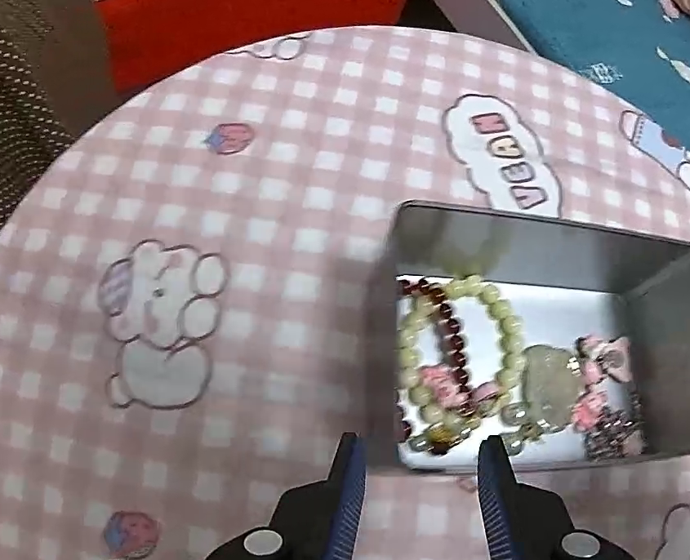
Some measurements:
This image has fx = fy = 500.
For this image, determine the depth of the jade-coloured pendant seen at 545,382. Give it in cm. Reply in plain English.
22.0 centimetres or so.

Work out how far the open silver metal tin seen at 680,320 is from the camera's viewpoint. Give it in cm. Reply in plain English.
About 19.7 centimetres.

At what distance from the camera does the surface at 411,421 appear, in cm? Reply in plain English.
Around 21.0 centimetres.

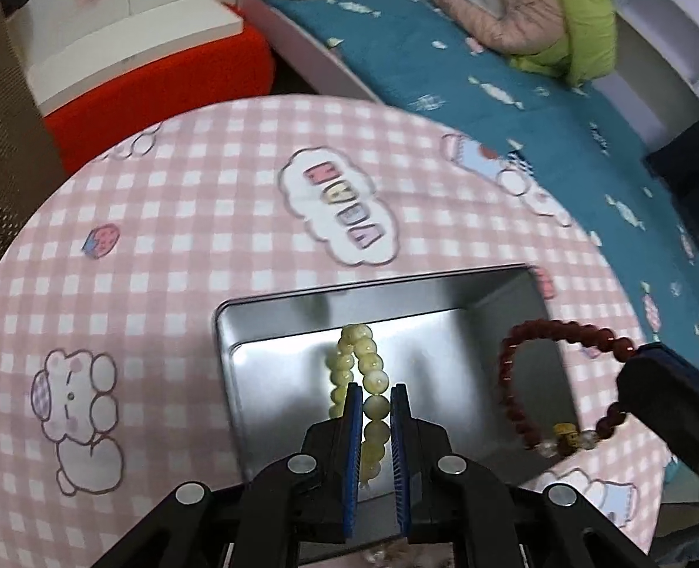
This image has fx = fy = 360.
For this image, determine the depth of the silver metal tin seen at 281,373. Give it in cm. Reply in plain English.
17.7 centimetres or so.

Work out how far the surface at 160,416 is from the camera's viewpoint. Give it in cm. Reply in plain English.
About 15.7 centimetres.

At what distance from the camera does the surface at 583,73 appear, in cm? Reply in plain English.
Around 90.5 centimetres.

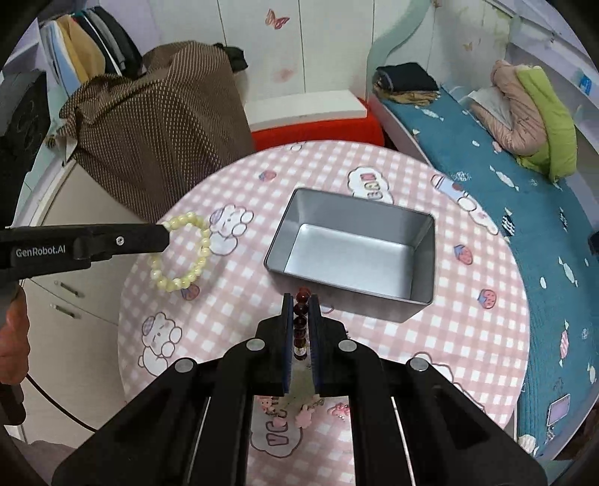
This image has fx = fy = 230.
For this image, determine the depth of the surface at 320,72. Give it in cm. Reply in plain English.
105.3 centimetres or so.

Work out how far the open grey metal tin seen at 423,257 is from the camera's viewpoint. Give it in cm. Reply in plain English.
About 21.0 centimetres.

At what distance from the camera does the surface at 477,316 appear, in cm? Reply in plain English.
Around 20.2 centimetres.

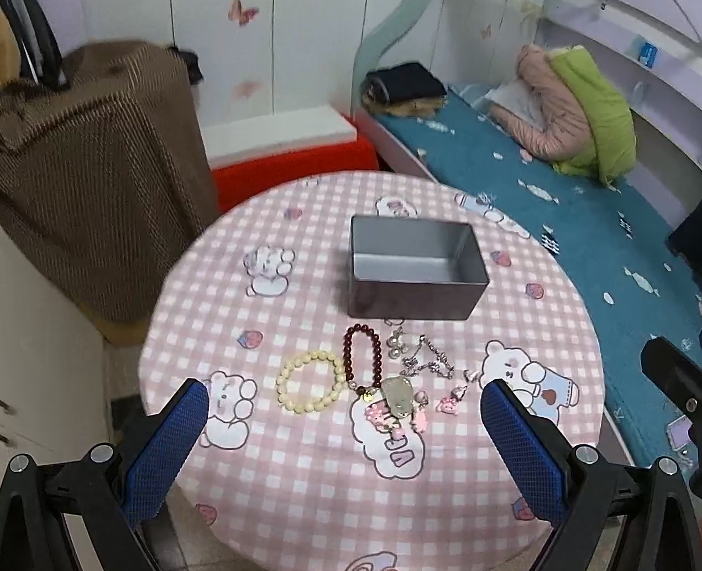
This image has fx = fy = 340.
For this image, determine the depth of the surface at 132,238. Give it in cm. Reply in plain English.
68.8 centimetres or so.

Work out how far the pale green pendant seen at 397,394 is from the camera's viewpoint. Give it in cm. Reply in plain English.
About 31.8 centimetres.

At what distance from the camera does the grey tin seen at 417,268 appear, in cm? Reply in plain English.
Around 42.6 centimetres.

